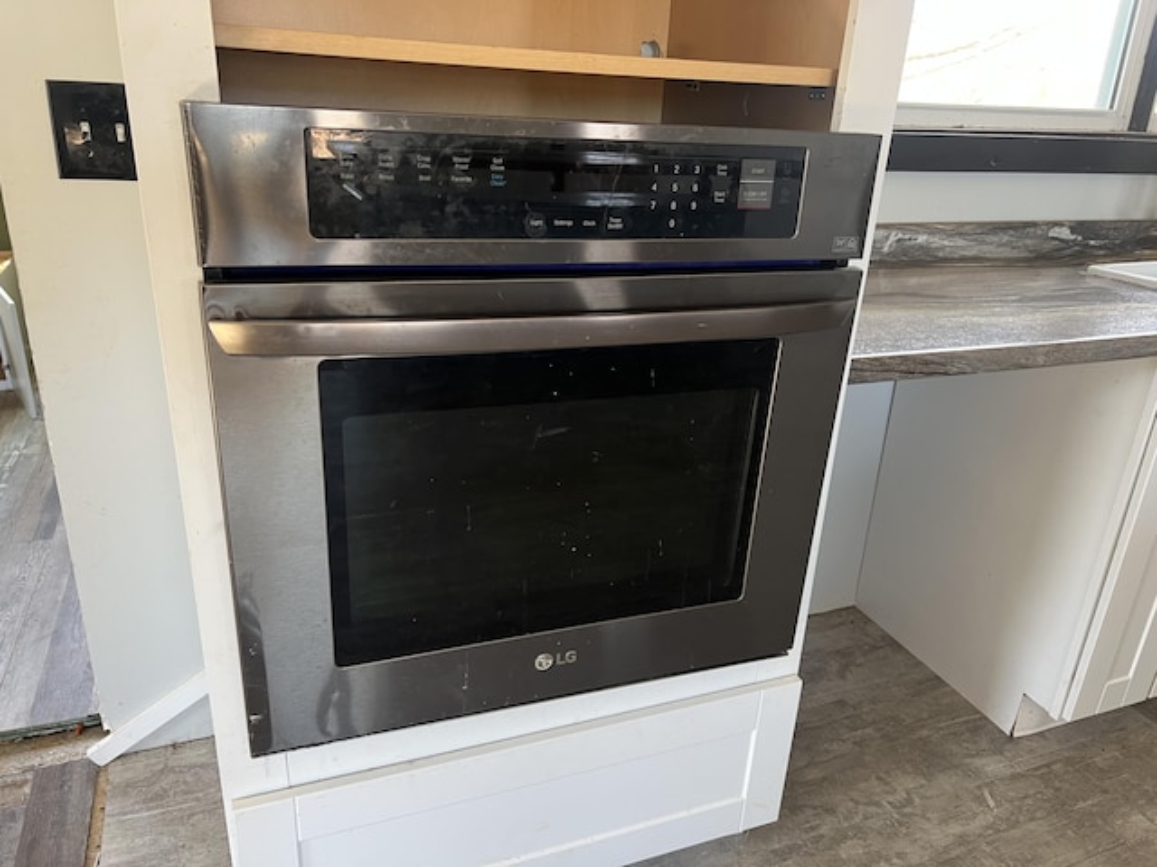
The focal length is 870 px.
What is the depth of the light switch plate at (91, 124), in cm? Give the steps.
Edge pixels: (91, 81), (91, 180)
Physical size ≈ 13.0 cm
Size in the image = 180 - 81 = 99 px
Distance from the camera = focal length × physical size / size in the image = 870 × 13.0 / 99 = 114.2 cm
